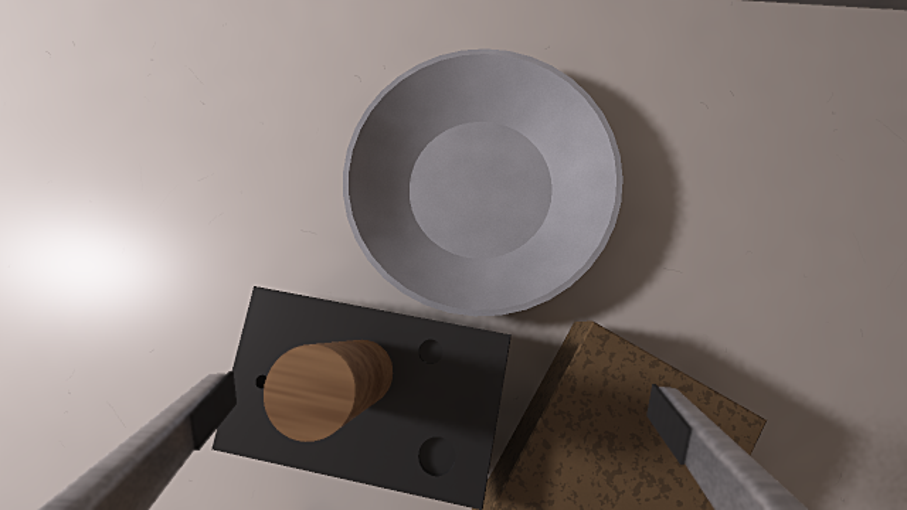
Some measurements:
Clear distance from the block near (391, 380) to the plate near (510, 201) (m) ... 0.005 meters
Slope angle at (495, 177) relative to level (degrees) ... 0 deg
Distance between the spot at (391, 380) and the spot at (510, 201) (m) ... 0.117 meters
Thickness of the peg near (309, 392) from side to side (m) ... 0.026 meters
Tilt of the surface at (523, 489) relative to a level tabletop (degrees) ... 0 deg
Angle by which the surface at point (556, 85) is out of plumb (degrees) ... 51 deg
